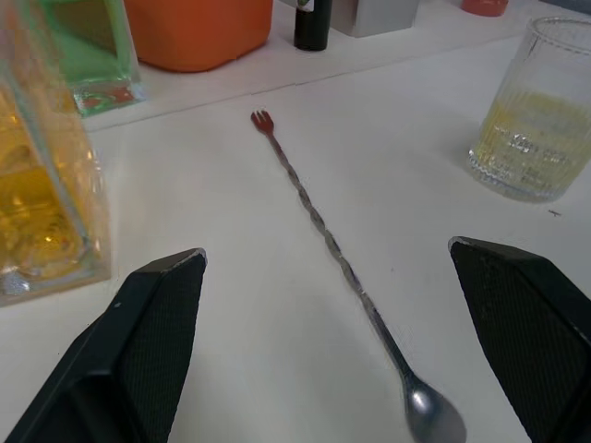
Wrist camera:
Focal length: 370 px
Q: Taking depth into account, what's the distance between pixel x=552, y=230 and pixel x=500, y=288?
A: 17.5 cm
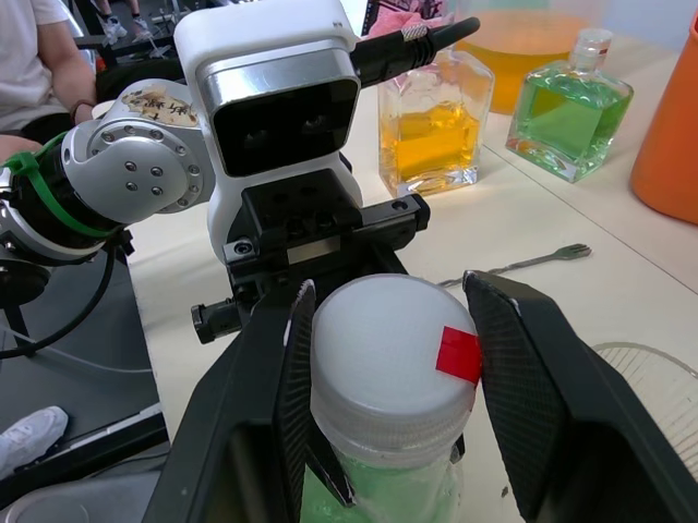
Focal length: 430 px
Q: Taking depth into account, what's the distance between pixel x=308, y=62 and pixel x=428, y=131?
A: 29.3 cm
